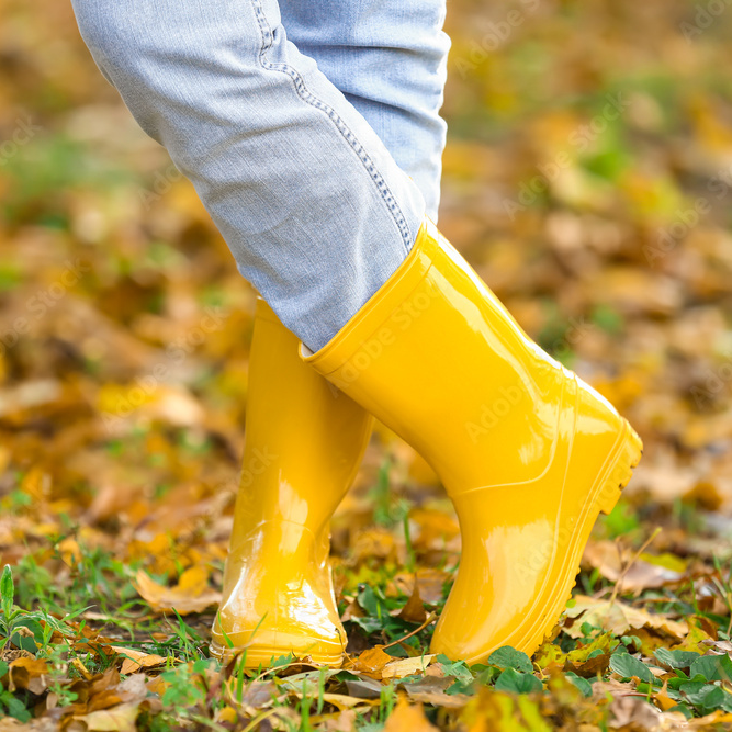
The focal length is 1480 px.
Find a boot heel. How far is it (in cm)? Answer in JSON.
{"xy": [620, 469], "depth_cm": 117.7}
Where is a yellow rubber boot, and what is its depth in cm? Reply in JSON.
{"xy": [486, 441], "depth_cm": 112.6}
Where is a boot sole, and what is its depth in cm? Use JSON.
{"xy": [581, 535], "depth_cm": 116.0}
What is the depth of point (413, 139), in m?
1.167
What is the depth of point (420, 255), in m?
1.095
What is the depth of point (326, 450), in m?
1.193
